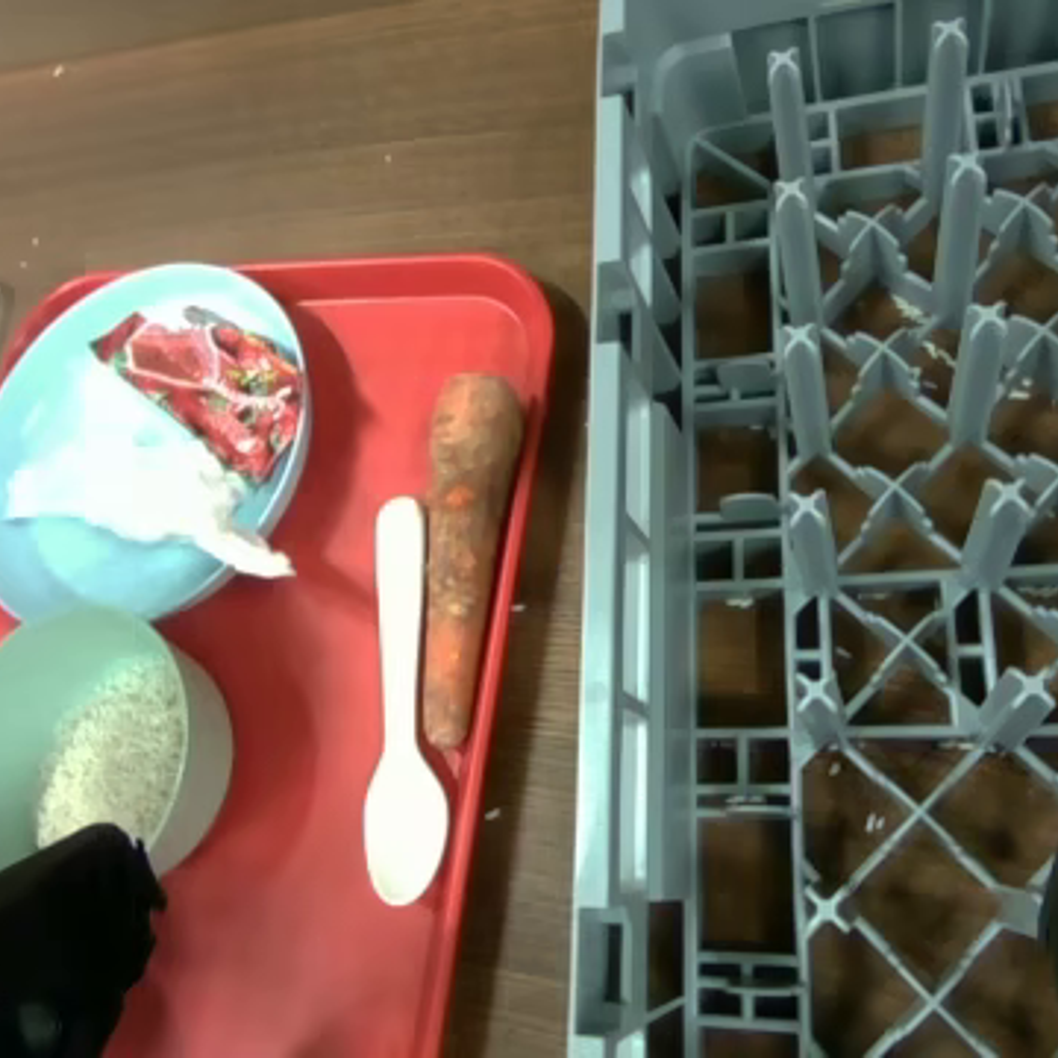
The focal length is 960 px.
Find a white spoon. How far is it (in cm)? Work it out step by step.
Position in the image: (404, 821)
Edges: (407, 498), (407, 903)
Apparent size = 903 - 498 = 405 px
True size ~ 15.7 cm
Depth = focal length * true size / apparent size = 960 * 15.7 / 405 = 37.2 cm
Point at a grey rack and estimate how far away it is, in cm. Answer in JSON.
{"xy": [853, 148], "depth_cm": 39.3}
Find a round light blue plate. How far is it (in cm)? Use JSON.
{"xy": [57, 562], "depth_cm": 44.4}
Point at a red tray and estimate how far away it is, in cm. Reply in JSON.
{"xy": [298, 971], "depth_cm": 35.2}
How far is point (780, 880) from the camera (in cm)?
31.4
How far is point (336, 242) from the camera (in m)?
0.467
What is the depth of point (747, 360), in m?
0.357
